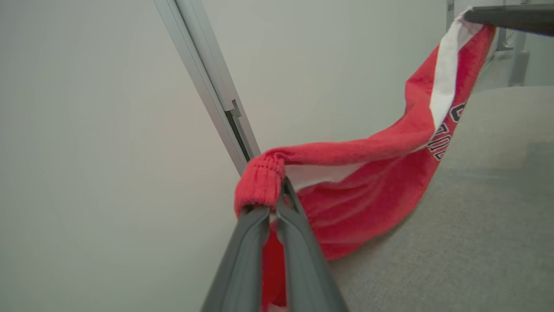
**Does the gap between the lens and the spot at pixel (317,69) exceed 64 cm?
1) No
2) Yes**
1)

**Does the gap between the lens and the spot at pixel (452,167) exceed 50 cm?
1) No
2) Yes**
1)

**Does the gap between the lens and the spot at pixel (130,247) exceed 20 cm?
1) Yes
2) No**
1)

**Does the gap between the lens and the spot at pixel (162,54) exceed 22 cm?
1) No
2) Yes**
2)

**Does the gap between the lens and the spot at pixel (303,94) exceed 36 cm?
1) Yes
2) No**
1)

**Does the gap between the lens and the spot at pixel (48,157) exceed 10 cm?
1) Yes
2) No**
1)

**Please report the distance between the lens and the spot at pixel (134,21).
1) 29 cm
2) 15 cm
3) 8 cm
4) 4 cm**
1)

